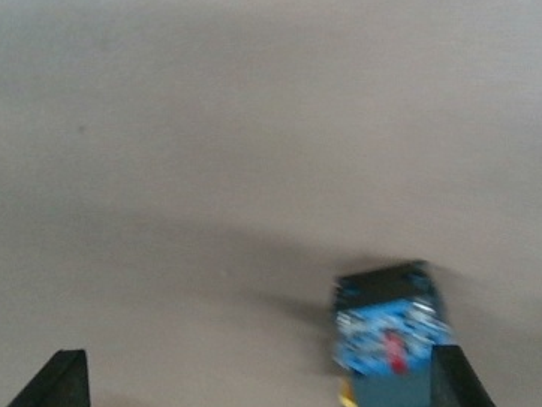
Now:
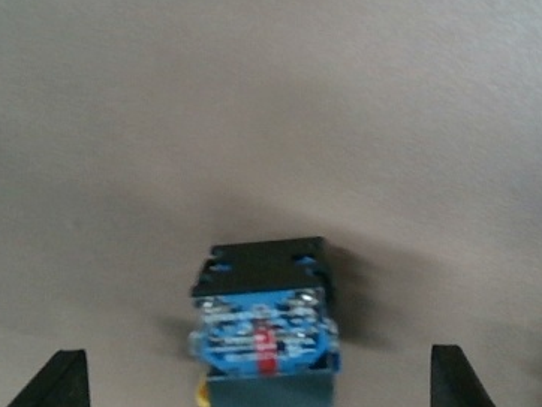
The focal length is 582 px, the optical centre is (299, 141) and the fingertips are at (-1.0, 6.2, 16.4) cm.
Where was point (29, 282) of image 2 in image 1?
[197, 321]
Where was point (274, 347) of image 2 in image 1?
[402, 350]
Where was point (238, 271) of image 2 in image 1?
[363, 293]
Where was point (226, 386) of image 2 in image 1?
[365, 387]
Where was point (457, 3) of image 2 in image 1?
[504, 61]
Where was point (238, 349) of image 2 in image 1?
[373, 354]
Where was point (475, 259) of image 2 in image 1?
out of view
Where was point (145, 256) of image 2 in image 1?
[287, 289]
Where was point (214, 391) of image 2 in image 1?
[357, 391]
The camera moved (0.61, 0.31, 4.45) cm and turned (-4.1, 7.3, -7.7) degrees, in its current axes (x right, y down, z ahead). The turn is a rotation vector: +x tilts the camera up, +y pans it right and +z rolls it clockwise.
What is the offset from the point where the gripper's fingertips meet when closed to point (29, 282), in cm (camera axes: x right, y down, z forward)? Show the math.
Same point in image 1: (197, 321)
Lens distortion: small
With the camera's turn undone = (197, 321) rotated by (4.1, -7.3, 7.7) degrees = (100, 261)
Disparity in x = 100 - 29 = 71 px
Pixels from centre = 100 - 299 = -199 px
Depth = (focal length * move right - pixels from centre * move ahead) / disparity = (582 * 0.61 - (-199) * 4.45) / 71 = (355.02 - (-885.55)) / 71 = 1240.57 / 71 = 17.5 cm
Right of the camera = (x - centre x) * depth / focal length = (29 - 299) * 17.5 / 582 = -8.1 cm
Down from the camera = (y - centre y) * depth / focal length = (282 - 141) * 17.5 / 582 = 4.2 cm
From the fingertips = (right, down, depth) - fingertips = (-8.1, 4.2, 17.5) - (-1.0, 6.2, 16.4) = (-7.1, -2.0, 1.1) cm
Would closing now pinch that exact spot? no
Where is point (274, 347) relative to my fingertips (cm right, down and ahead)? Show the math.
Same point in image 1: (402, 350)
Lens distortion: small
With the camera's turn undone = (402, 350) rotated by (4.1, -7.3, 7.7) degrees = (300, 309)
Disparity in y = 309 - 347 = -38 px
Pixels from centre = 309 - 141 = 168 px
Depth = (focal length * move down - pixels from centre * move ahead) / disparity = (582 * 0.31 - 168 * 4.45) / (-38) = (180.42 - 747.6) / (-38) = -567.18 / (-38) = 14.9 cm
Right of the camera = (x - centre x) * depth / focal length = (274 - 299) * 14.9 / 582 = -0.6 cm
Down from the camera = (y - centre y) * depth / focal length = (347 - 141) * 14.9 / 582 = 5.3 cm
From the fingertips = (right, down, depth) - fingertips = (-0.6, 5.3, 14.9) - (-1.0, 6.2, 16.4) = (0.4, -0.9, -1.5) cm
Would closing now pinch that exact spot? maybe
